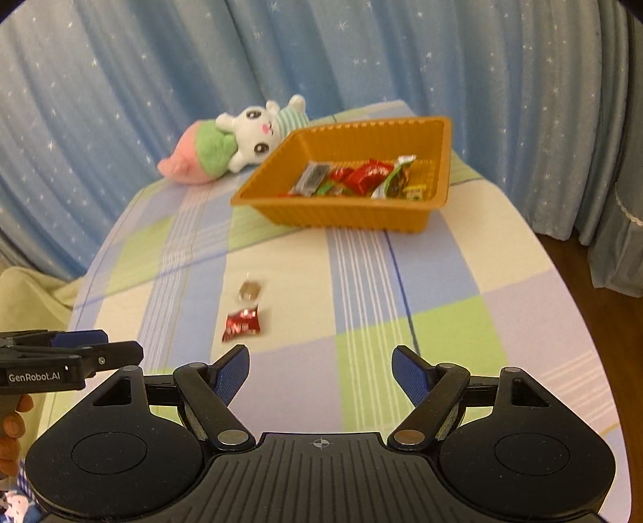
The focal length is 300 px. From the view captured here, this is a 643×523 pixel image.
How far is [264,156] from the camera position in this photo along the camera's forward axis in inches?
21.81

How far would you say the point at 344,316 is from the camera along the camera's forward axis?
30.2 centimetres

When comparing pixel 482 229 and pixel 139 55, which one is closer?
pixel 482 229

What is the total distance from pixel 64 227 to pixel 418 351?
135.0cm

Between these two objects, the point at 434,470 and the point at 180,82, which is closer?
the point at 434,470

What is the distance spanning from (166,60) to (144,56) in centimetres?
6.8

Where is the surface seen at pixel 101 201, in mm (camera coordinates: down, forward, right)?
(-278, 844, -784)

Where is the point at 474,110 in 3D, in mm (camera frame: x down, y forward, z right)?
(-508, 719, 463)

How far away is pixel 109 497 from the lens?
3.2 centimetres

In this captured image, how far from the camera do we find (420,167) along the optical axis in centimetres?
41.2

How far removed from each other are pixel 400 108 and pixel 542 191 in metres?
0.840

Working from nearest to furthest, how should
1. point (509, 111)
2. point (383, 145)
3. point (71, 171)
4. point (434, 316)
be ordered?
point (434, 316) < point (383, 145) < point (509, 111) < point (71, 171)

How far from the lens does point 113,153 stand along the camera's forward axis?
2.362ft

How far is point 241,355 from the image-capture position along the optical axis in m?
0.122

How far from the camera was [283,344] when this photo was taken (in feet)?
0.992

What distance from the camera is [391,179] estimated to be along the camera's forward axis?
368 millimetres

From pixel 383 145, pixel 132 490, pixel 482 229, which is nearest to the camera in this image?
pixel 132 490

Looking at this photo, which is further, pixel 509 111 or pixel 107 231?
pixel 107 231

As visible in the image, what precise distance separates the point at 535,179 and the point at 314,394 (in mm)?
1241

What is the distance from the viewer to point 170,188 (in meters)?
0.686

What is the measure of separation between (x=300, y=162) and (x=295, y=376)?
35.8cm

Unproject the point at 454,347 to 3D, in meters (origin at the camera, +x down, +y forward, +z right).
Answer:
(0.060, 0.244, 0.119)

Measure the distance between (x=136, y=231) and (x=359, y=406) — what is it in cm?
62.2
